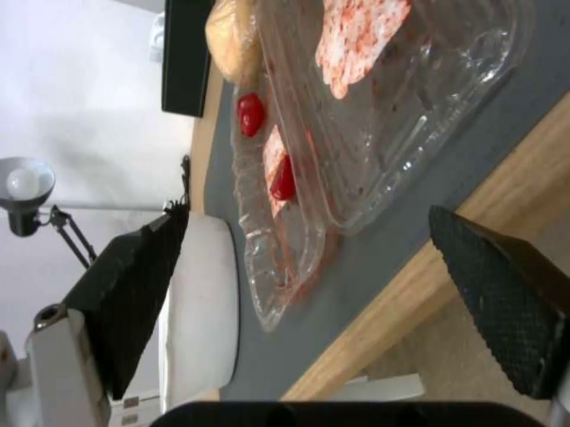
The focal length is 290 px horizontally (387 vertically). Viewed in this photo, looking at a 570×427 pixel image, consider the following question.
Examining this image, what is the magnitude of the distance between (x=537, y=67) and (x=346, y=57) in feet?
0.299

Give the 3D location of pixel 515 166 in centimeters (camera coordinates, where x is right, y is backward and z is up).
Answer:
(8.1, -10.1, 1.2)

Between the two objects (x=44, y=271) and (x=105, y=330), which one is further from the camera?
(x=44, y=271)

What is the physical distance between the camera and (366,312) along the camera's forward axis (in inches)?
6.85

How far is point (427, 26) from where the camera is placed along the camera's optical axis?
0.131 metres

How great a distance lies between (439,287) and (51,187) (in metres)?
0.866

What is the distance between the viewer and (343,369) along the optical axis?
0.191 meters

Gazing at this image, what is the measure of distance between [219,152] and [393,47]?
407mm

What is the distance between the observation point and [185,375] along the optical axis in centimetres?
34.3

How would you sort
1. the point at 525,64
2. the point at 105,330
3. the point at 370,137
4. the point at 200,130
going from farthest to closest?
the point at 200,130 → the point at 370,137 → the point at 525,64 → the point at 105,330

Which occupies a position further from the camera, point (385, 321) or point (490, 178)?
point (385, 321)

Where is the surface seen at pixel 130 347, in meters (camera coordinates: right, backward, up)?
(-0.044, -0.081, -0.029)

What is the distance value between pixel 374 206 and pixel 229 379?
33.8 cm

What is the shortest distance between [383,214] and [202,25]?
1.794 ft

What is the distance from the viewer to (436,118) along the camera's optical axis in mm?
130

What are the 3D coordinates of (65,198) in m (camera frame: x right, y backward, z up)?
(-0.691, -0.894, 0.032)

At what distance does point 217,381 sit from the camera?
0.395 meters

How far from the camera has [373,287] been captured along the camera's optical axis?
0.172 meters

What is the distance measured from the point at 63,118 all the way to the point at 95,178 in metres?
0.179

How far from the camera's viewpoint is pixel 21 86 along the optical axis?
2.191 feet

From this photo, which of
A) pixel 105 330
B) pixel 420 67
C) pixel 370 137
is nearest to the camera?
pixel 105 330

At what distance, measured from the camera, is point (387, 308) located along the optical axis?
15.9 cm

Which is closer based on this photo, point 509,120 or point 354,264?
point 509,120
